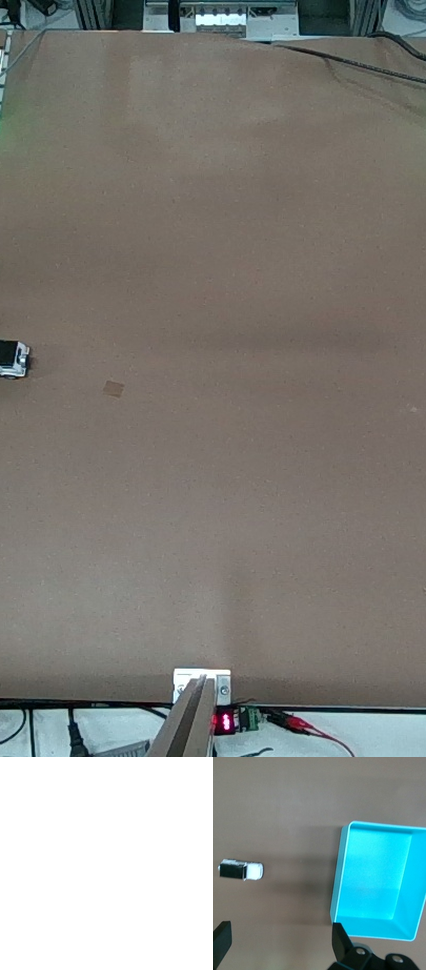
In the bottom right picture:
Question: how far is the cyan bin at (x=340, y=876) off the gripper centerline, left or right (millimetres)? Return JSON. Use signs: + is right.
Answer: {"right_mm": 139}

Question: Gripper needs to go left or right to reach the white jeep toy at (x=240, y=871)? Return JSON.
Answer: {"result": "left"}

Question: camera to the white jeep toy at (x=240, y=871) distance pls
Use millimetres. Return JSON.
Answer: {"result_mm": 471}

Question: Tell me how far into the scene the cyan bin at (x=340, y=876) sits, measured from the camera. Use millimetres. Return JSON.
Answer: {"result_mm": 475}

